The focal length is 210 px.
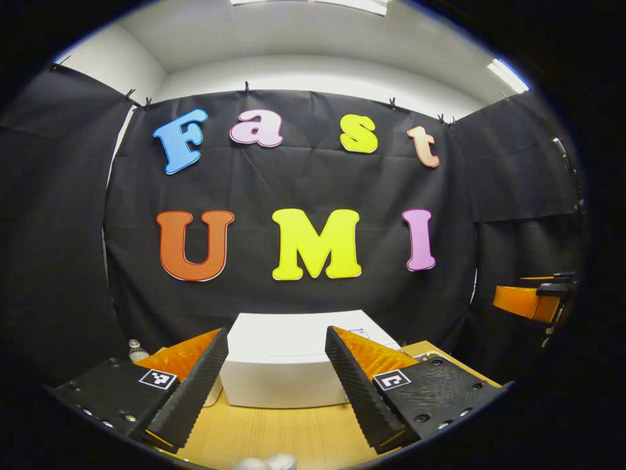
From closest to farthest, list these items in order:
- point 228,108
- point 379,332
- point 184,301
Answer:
1. point 379,332
2. point 184,301
3. point 228,108

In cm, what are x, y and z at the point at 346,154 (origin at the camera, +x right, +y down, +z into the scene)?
(15.4, -39.1, 83.2)

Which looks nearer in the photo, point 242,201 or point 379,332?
point 379,332

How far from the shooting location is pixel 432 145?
92.5cm

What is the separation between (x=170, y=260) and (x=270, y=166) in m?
0.56

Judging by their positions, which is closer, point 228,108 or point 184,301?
point 184,301

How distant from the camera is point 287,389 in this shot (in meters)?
0.34

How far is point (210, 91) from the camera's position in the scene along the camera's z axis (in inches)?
27.83

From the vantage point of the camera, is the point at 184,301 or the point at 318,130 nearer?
the point at 184,301

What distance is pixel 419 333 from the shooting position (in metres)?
0.83

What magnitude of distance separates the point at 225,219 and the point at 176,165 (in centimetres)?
34.4

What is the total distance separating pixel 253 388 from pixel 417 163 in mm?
1150

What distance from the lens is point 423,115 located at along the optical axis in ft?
3.12

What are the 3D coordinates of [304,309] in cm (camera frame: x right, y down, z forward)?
(-2.5, 31.9, 74.8)

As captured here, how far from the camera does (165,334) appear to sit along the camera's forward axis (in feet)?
1.95

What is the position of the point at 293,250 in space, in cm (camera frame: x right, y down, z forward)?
(-7.2, 6.4, 75.9)

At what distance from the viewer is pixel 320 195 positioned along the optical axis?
800 millimetres

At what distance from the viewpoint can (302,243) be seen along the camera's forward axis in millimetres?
768

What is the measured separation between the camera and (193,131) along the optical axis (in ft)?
2.23

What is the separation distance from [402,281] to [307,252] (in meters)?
0.44

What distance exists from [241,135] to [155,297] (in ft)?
2.69

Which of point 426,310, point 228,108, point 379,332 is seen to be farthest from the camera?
point 426,310

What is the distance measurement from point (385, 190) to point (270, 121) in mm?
601
